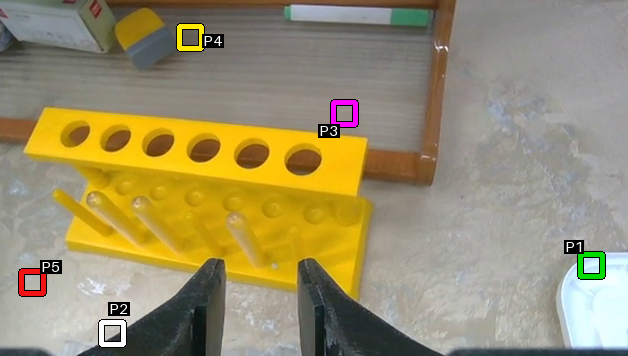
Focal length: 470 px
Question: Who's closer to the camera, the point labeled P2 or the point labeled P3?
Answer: The point labeled P2

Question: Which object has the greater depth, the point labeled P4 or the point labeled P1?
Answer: The point labeled P4

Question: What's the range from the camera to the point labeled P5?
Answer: Around 355 mm

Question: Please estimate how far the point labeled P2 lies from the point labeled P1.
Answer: Around 330 mm

